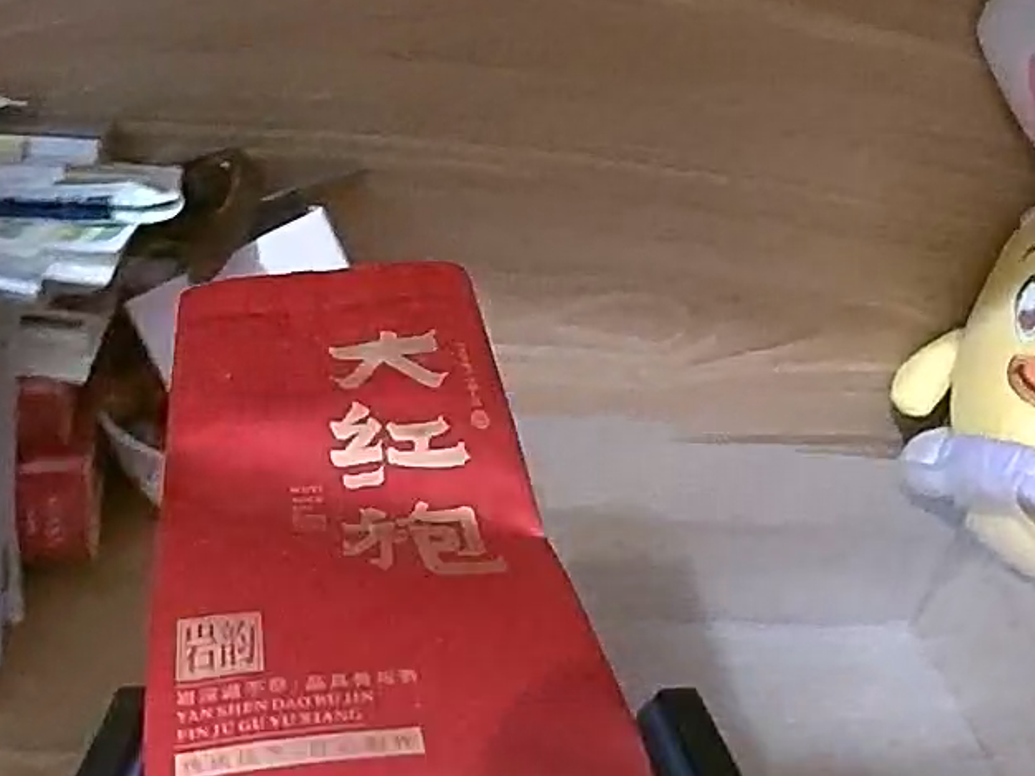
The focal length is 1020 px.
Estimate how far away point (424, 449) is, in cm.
14.5
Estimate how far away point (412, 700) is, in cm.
10.5
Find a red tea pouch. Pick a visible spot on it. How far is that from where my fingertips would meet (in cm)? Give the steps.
Where the fingertips would meet: at (407, 719), depth ≈ 13.1 cm
Red tea pouch: at (397, 771), depth ≈ 9.7 cm
Forward = object depth − fingertip depth = 9.7 − 13.1 = -3.4 cm
Right of the fingertips ≈ -0.1 cm
Down from the fingertips ≈ -0.4 cm
Total distance = √(forward² + right² + down²) = √((-3.4)² + (-0.1)² + (-0.4)²) = 3.4 cm
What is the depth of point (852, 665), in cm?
35.4
